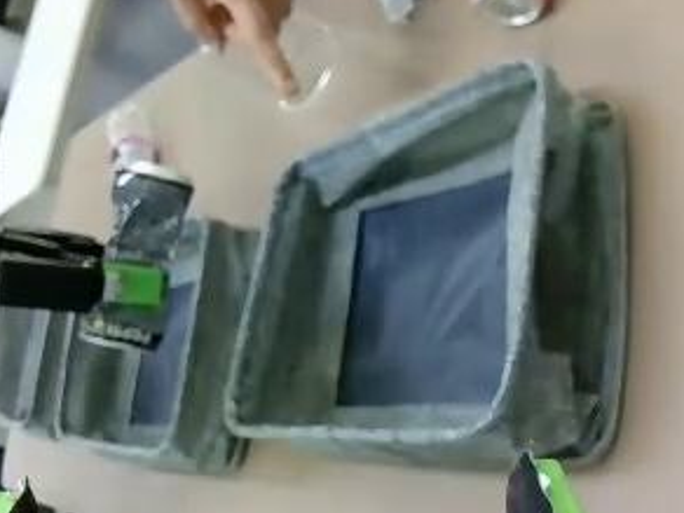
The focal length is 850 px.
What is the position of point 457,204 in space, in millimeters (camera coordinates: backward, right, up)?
(-594, 81, 36)

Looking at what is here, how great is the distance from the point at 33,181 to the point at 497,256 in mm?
1861

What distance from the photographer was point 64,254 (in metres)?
0.480

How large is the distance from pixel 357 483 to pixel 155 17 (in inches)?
139.27

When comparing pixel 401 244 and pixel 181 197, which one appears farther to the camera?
pixel 401 244

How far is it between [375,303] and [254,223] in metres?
0.228

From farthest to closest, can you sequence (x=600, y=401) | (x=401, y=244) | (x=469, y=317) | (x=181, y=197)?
1. (x=401, y=244)
2. (x=469, y=317)
3. (x=181, y=197)
4. (x=600, y=401)

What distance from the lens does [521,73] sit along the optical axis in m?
0.488

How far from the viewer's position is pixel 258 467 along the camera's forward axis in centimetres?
71.3

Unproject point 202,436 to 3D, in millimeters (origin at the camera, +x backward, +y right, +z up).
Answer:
(-707, -116, -153)

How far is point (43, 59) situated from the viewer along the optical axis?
2398mm

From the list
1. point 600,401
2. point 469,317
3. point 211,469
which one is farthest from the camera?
point 211,469

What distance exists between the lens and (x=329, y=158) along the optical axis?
0.640 metres

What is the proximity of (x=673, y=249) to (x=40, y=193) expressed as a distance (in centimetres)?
207.0

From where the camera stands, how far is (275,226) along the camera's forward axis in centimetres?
66.6

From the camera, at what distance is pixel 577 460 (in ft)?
1.496

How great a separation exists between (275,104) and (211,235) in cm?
18.6

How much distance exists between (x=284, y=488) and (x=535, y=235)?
0.348 meters

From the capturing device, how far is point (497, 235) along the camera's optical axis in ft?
1.831

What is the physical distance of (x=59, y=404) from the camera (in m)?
0.908

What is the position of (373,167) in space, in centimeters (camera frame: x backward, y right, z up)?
(-62.0, 2.3, 6.4)

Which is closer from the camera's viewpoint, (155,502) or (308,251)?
(308,251)
